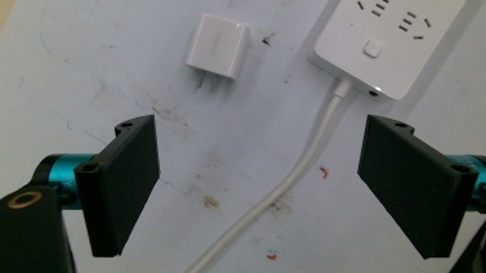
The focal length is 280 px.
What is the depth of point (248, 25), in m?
0.266
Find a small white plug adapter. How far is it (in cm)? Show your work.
Position in the image: (217, 47)
Edge pixels: (192, 38), (244, 53)
Size in the image = sqrt((244 - 192)**2 + (53 - 38)**2) = 54 px
Real size ~ 4.9 cm
Distance from the camera = focal length * real size / size in the image = 280 * 4.9 / 54 = 25.4 cm
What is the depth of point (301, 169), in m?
0.261
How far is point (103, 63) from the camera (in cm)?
28.0
